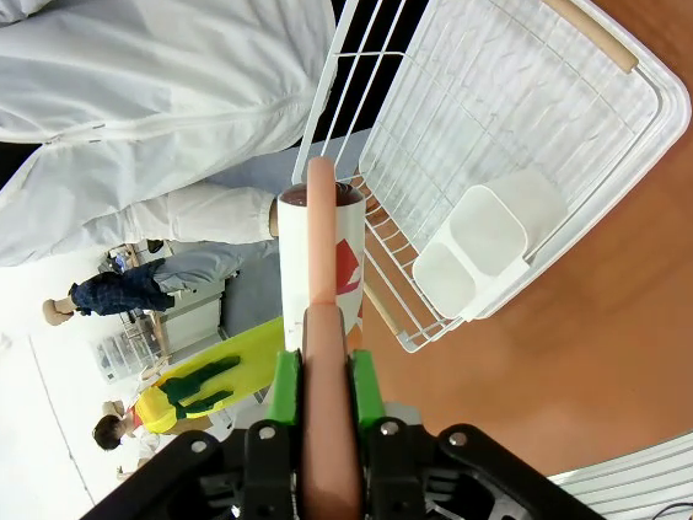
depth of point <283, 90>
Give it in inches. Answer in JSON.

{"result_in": 24.4}

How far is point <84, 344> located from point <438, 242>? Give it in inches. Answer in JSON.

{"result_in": 233.3}

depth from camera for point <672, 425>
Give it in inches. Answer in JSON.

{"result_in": 15.7}

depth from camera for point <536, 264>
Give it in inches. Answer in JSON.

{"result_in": 20.2}

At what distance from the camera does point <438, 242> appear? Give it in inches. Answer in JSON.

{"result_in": 17.4}

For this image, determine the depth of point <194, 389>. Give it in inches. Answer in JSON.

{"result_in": 109.2}

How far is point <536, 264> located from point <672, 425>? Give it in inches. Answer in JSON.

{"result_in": 10.5}

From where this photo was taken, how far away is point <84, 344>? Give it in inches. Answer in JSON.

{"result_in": 199.8}

